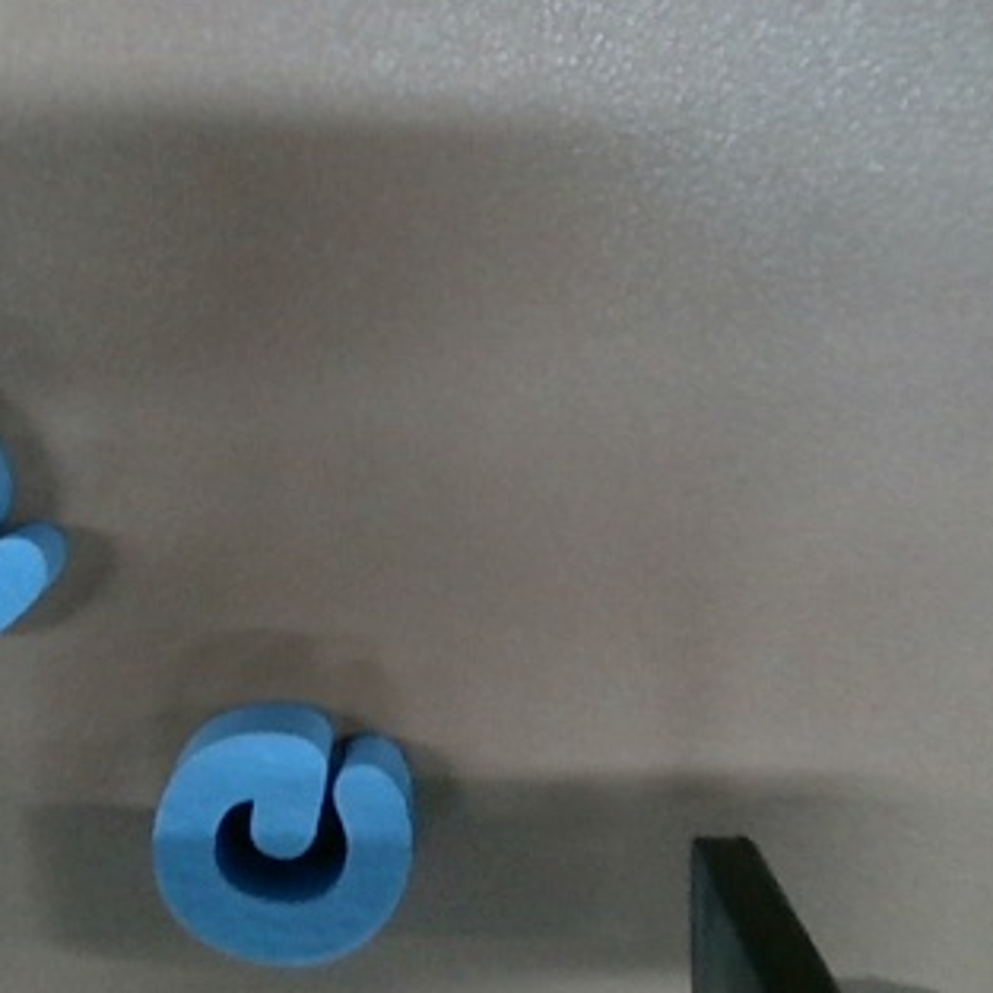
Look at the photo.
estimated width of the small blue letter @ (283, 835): 0.031 meters
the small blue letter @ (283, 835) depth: 0.147 meters
